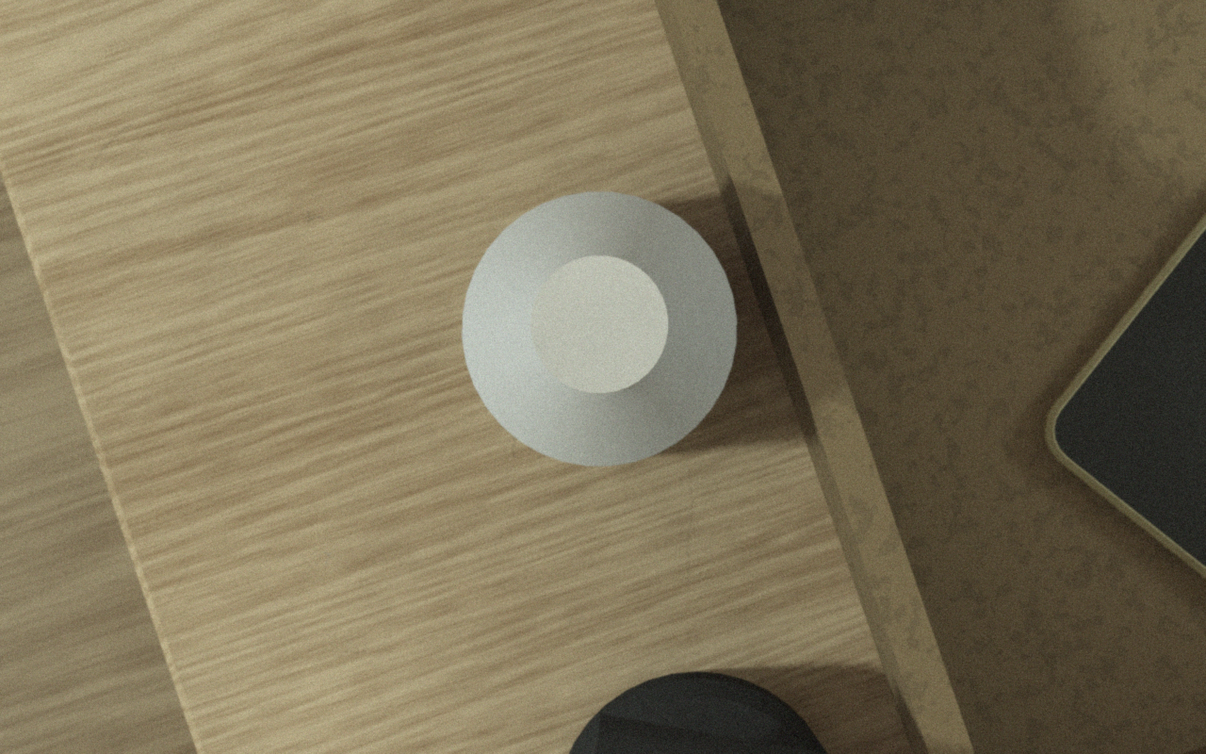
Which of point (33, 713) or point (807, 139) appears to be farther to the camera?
point (33, 713)

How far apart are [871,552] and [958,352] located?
9.1 centimetres

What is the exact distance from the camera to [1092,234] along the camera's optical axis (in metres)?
0.949

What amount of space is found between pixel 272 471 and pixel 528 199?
0.312 feet

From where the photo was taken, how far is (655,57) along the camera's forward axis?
0.952 metres

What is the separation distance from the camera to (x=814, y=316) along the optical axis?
87.6 cm

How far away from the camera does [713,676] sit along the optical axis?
0.933m

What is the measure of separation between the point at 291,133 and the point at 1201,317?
23.5 cm

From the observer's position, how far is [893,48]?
3.114 ft

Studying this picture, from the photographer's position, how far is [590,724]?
93.2cm

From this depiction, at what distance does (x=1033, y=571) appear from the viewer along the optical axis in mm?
948

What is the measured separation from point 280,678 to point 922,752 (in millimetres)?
168

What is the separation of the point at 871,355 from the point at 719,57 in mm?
108

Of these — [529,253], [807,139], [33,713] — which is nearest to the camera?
[529,253]

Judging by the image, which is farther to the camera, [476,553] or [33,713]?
[33,713]

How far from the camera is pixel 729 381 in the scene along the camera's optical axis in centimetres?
95.1

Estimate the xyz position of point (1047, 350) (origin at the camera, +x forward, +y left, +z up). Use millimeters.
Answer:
(948, -113, 7)

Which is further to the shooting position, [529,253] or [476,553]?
[476,553]

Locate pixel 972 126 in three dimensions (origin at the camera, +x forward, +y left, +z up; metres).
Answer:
(0.949, -0.094, 0.064)

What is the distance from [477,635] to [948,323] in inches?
5.65

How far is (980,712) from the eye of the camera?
37.30 inches

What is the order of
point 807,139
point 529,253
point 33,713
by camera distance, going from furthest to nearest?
point 33,713
point 807,139
point 529,253

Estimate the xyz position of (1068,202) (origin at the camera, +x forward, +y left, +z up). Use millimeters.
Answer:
(949, -118, 44)
